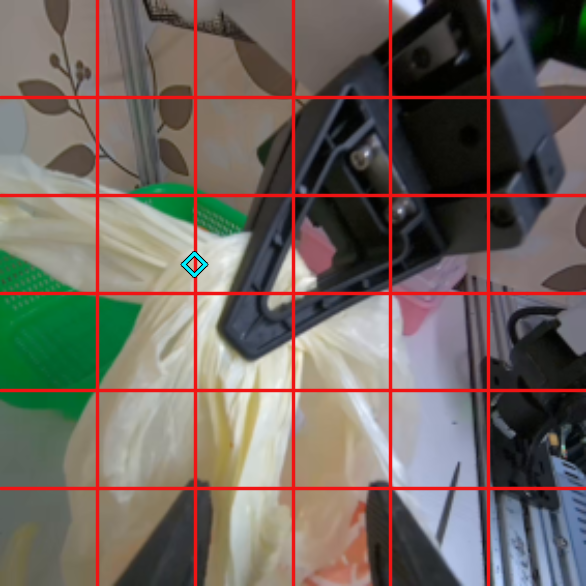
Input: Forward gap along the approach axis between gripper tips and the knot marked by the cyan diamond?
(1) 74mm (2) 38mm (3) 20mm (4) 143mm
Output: 2
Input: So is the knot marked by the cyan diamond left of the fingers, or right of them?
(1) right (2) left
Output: 2
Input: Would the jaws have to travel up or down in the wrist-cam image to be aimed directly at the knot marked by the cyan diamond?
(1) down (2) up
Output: 2
